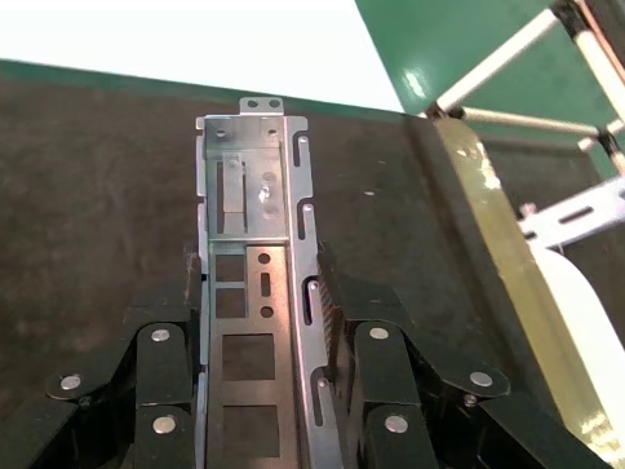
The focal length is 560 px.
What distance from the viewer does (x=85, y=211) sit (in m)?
0.21

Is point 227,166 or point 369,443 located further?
point 227,166

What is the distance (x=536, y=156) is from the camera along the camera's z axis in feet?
4.73

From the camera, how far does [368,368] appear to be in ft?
0.36

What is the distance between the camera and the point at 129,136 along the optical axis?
0.772 feet

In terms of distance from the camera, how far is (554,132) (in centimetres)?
155.7

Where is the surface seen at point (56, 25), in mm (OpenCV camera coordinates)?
(-124, -102, 261)

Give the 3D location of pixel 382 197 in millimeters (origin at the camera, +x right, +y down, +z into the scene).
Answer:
(37, -21, 323)

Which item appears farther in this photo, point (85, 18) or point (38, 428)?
point (85, 18)

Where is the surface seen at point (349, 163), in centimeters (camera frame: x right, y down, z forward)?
(1.9, -3.9, 31.9)

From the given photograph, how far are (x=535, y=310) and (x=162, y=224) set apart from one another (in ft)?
0.77

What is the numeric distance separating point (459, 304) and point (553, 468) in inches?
9.22

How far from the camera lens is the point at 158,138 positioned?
0.804 feet

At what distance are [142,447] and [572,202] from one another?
0.49 meters

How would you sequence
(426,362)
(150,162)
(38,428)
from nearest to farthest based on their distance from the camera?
(38,428) → (426,362) → (150,162)

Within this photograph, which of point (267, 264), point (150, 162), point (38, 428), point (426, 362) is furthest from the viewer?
point (150, 162)

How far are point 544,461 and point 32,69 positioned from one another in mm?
225

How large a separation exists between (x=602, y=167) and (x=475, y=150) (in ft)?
4.68

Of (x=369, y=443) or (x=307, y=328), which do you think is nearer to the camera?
(x=369, y=443)

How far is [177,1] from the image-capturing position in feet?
1.10

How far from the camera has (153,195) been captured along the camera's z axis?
230 mm

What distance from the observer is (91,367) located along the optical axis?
0.347ft

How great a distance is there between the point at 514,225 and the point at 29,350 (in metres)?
0.30
